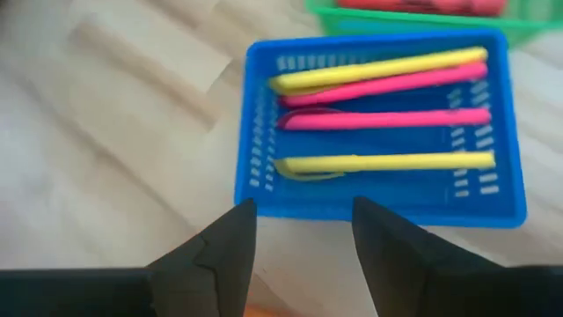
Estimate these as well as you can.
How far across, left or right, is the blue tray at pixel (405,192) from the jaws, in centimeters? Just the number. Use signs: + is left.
-7.9

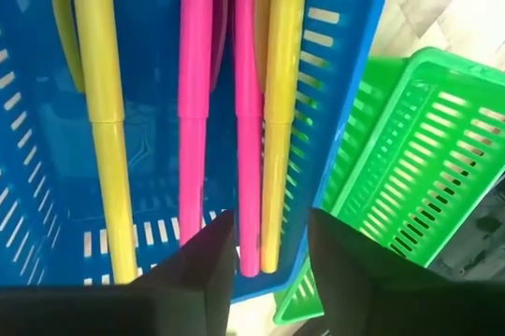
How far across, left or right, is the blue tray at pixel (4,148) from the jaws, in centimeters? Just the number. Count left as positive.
+8.6

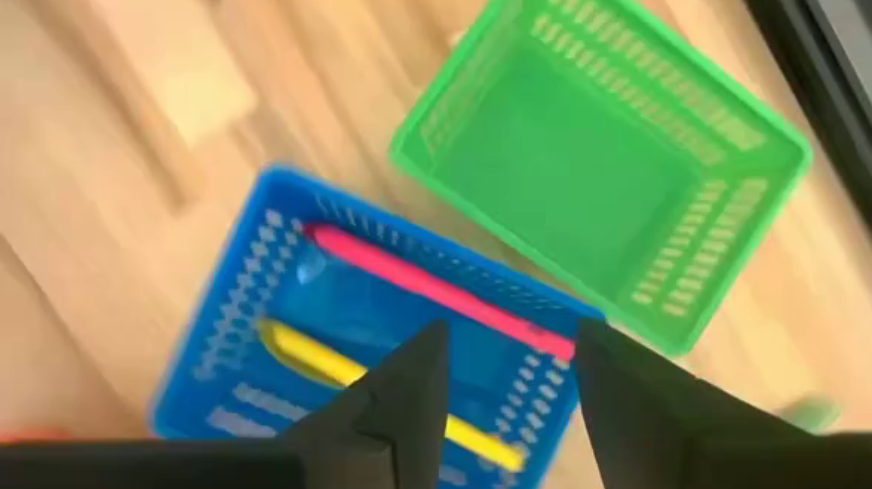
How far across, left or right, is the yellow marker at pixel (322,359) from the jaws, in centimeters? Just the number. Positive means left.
+8.1

